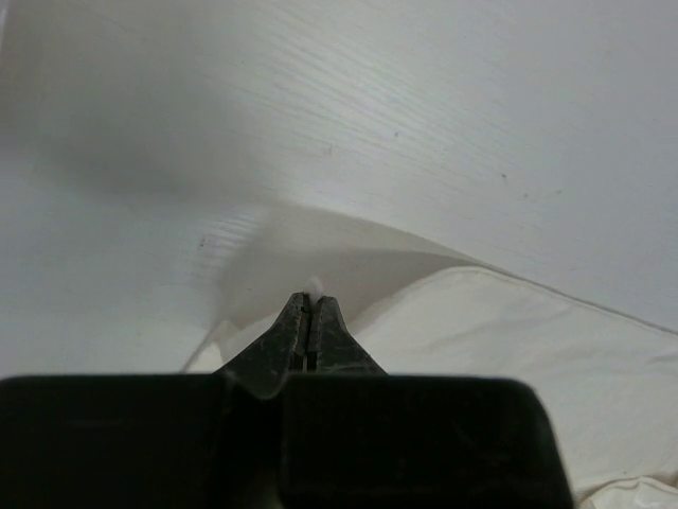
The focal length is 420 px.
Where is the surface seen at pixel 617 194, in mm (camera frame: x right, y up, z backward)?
(161, 36, -232)

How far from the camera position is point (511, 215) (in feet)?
0.726

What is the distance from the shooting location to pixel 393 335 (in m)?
0.238

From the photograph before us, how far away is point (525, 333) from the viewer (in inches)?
10.36

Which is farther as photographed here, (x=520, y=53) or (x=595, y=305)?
(x=595, y=305)

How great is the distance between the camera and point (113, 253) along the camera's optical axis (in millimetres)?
181

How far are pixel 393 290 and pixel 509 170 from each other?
0.085m

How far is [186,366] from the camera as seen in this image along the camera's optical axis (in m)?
0.216

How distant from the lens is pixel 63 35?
0.143m

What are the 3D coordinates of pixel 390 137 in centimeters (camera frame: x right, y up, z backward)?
(2.7, 5.4, -18.7)

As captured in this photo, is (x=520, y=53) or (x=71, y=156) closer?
(x=71, y=156)

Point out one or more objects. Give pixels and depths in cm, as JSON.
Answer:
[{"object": "cream cloth", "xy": [509, 339], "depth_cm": 26.2}]

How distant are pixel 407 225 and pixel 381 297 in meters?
0.042

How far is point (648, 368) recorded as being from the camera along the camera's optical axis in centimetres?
31.4

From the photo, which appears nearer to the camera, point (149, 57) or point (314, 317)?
point (314, 317)

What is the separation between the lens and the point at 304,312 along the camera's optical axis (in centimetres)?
12.4

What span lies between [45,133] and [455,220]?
0.184m
